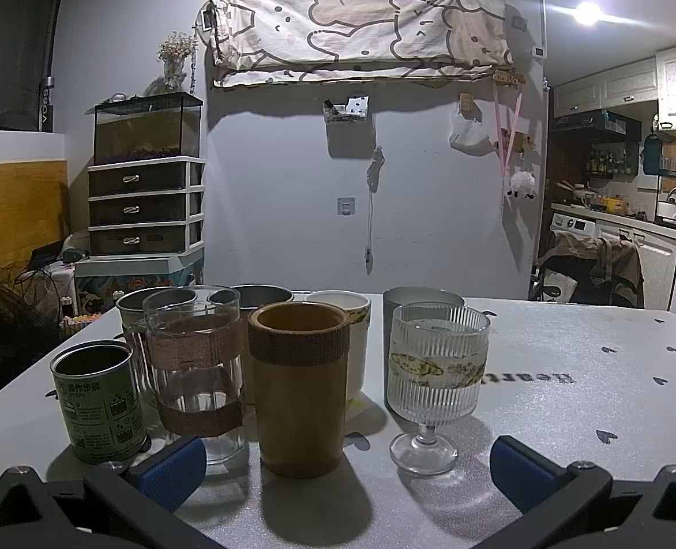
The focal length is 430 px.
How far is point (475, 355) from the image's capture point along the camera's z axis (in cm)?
28.6

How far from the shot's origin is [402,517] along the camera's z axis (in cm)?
26.0

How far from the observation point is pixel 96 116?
1.129m

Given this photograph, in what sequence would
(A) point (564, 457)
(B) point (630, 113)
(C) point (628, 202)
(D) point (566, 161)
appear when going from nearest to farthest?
(A) point (564, 457), (B) point (630, 113), (C) point (628, 202), (D) point (566, 161)

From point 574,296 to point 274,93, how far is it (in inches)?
48.27

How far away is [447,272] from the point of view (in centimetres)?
141.6

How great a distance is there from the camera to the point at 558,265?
54.52 inches

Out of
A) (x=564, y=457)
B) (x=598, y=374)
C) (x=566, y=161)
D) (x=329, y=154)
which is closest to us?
(x=564, y=457)

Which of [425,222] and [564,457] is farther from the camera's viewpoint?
[425,222]

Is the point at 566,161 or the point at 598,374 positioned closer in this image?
the point at 598,374

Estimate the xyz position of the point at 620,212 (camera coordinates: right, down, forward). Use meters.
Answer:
(2.011, -0.522, 2.617)

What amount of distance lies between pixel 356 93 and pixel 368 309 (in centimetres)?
108.4

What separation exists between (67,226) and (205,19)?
2.859ft

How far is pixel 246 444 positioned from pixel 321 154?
1135 millimetres

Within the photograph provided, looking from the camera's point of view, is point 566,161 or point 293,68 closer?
point 293,68

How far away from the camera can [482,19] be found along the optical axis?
118.5 centimetres

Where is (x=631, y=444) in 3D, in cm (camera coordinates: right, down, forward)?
(29.0, 15.6, 32.8)

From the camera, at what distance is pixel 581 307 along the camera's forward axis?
2.623ft

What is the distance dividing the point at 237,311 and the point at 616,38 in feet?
8.700

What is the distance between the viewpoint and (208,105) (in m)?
1.311

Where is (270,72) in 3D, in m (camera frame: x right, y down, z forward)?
(-0.212, -0.645, 1.249)

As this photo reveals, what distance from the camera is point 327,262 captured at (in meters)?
1.419

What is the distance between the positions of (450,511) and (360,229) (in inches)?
46.28
